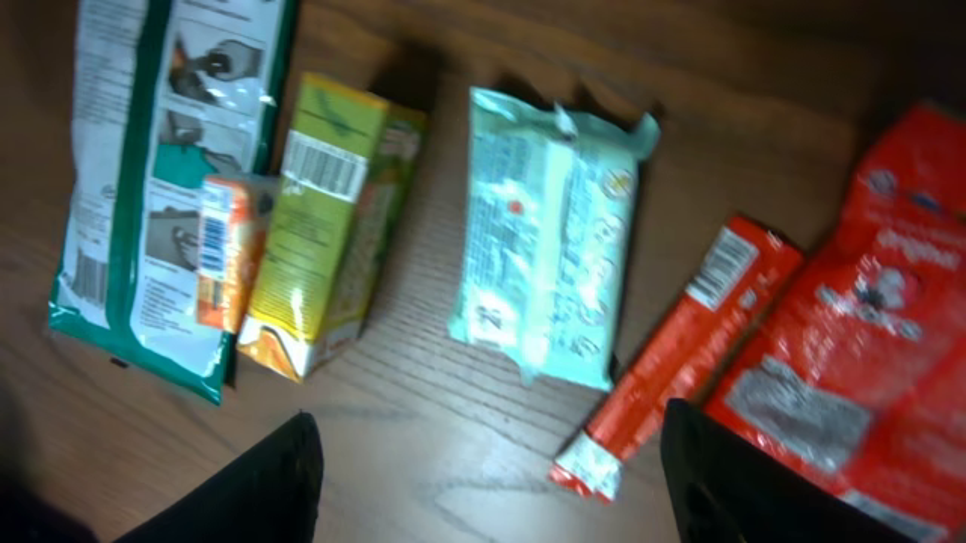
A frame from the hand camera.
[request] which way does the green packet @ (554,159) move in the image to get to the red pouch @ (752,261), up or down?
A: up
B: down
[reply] B
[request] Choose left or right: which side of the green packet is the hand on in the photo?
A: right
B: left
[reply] B
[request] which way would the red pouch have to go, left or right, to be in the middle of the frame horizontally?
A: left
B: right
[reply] A
